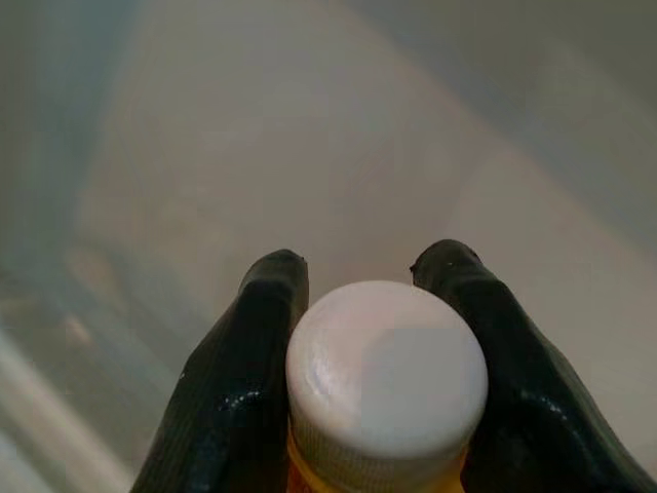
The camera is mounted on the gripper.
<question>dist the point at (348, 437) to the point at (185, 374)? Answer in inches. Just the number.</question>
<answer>1.0</answer>
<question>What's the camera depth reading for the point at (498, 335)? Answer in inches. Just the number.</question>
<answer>2.5</answer>
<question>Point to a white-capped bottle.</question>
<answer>(386, 376)</answer>
